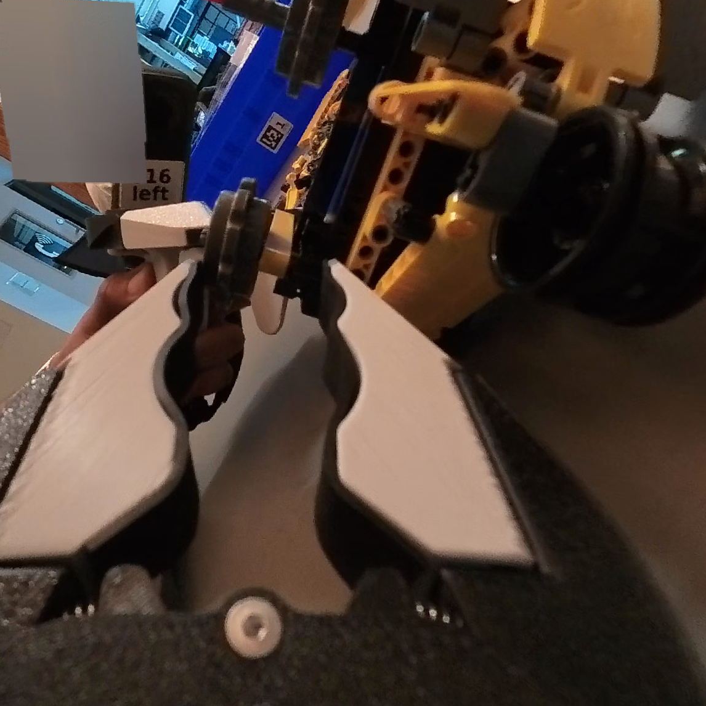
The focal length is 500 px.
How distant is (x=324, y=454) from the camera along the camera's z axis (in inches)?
3.11

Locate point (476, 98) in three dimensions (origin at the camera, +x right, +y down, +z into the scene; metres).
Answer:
(0.022, -0.047, 0.093)

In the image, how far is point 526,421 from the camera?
155 mm

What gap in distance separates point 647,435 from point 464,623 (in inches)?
3.31

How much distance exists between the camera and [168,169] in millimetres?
275

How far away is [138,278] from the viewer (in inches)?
8.51

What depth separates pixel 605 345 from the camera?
14.7 centimetres

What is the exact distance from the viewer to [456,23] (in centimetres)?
11.2

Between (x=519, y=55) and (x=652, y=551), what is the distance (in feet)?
0.354

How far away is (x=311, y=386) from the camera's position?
0.269m

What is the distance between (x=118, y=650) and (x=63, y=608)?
13 mm

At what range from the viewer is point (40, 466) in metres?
0.068

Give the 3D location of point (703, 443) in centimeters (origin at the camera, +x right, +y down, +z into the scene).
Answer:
(7.0, 1.7, 11.9)

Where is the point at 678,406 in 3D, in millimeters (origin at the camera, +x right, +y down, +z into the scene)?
(69, 10, 126)

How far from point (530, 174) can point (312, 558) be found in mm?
163

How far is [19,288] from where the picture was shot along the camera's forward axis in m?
3.916
